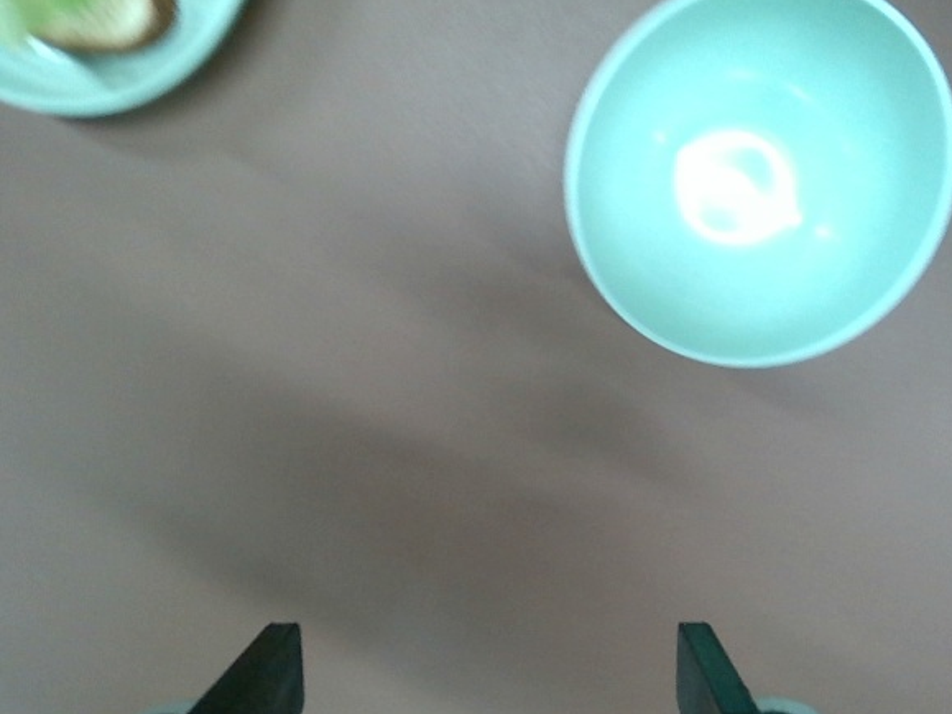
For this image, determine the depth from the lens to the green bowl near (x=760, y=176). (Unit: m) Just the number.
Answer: 0.261
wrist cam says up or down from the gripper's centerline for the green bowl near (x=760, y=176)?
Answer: up
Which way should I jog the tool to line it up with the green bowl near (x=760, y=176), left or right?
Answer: right
